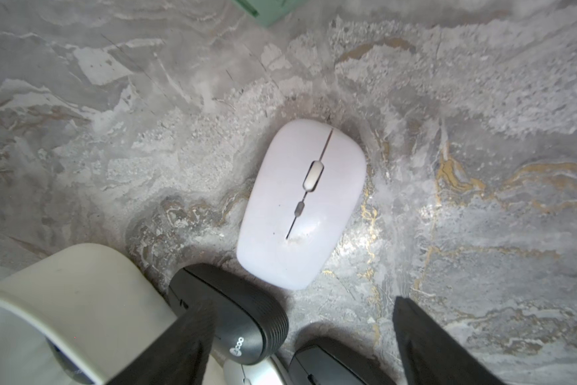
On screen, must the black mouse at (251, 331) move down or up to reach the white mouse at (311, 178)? up
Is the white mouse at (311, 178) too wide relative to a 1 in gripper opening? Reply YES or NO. YES
